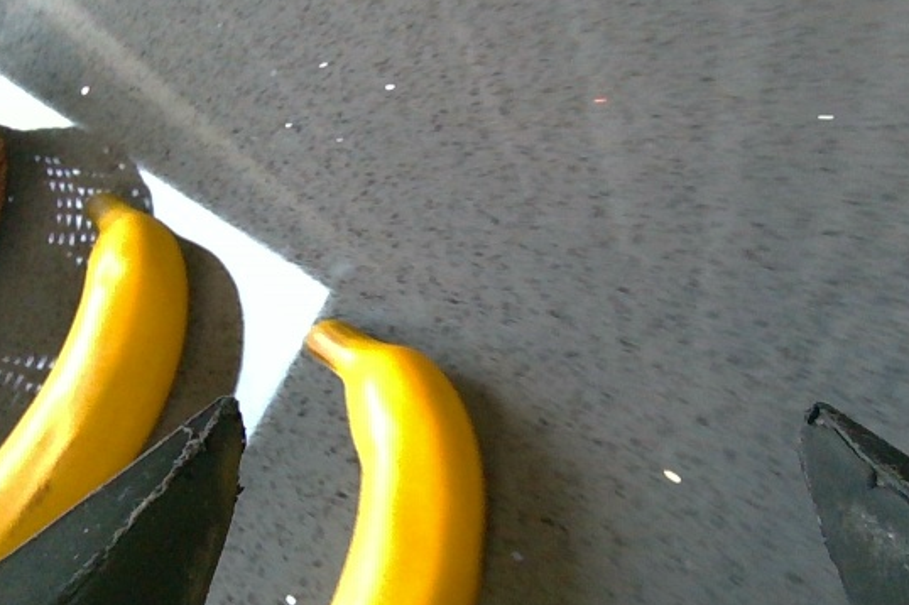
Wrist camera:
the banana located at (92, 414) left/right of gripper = left
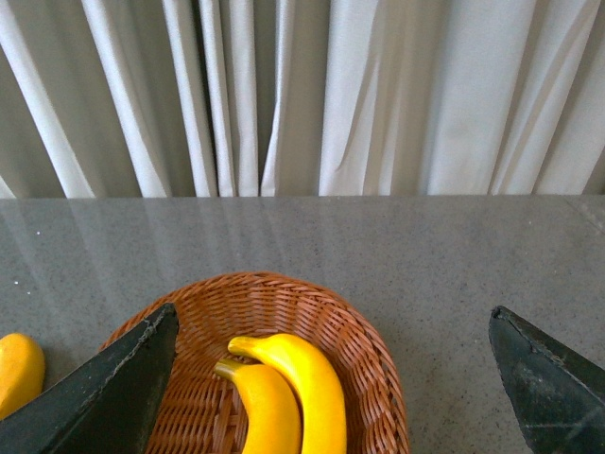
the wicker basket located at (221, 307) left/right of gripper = left
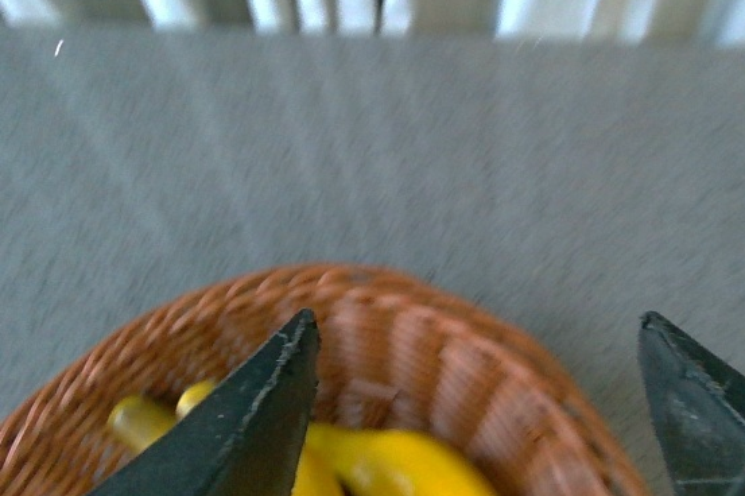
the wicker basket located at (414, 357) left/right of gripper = left
